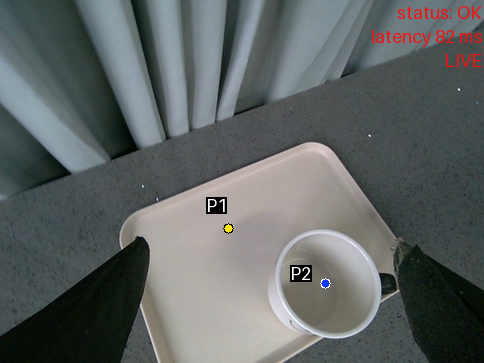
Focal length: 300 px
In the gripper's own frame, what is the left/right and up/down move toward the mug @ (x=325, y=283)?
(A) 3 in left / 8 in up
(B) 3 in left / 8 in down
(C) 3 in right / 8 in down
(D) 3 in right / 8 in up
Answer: C
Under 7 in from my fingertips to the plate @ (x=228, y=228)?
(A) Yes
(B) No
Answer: B
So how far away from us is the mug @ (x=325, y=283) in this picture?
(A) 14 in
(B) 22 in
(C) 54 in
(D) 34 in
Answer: A
